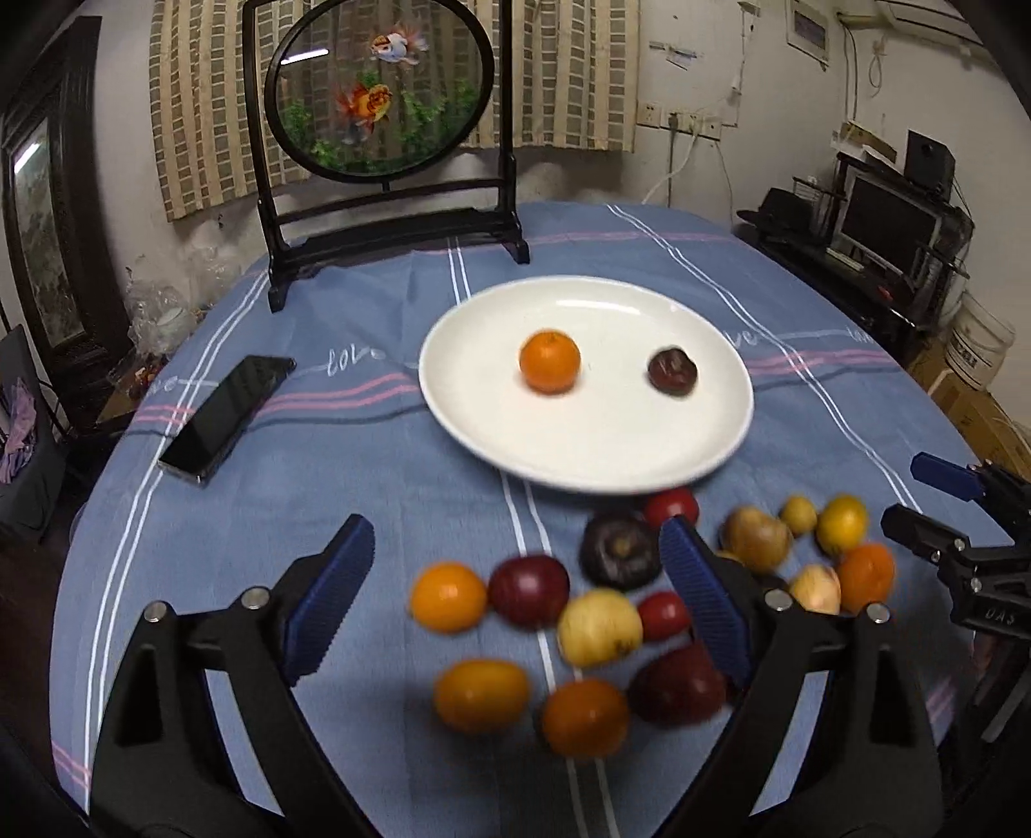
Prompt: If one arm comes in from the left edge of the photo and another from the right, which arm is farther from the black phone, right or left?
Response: right

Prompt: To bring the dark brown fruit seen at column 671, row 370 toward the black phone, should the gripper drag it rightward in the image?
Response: no

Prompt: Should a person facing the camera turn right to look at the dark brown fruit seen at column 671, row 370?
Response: no

